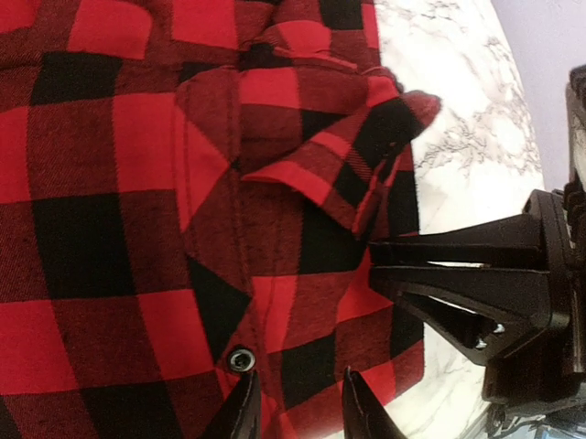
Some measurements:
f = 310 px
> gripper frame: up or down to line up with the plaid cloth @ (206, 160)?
up
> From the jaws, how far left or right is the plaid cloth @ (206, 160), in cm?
left: 3.6 centimetres
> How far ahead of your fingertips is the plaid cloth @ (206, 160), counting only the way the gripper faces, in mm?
about 48 millimetres
